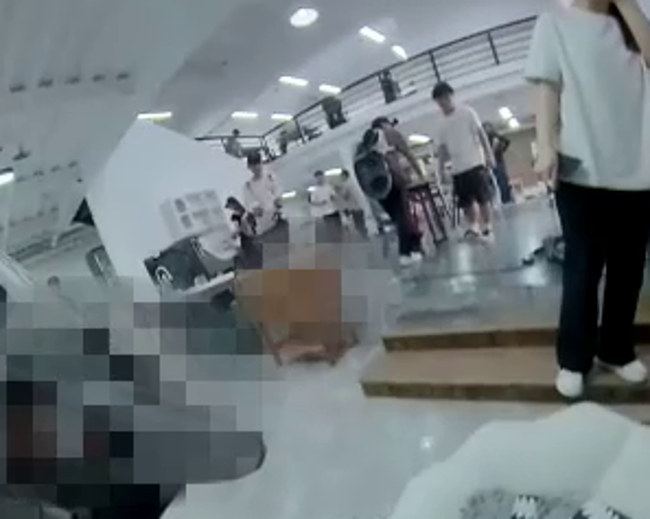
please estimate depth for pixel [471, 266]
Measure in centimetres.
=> 248.4 cm.
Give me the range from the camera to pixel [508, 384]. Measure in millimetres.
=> 1165 mm.
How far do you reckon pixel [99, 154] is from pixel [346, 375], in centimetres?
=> 397.5 cm.
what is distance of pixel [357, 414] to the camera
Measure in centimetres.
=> 152.0 cm.
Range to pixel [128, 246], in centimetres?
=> 451.5 cm.
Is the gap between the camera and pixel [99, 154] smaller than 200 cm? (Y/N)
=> N.
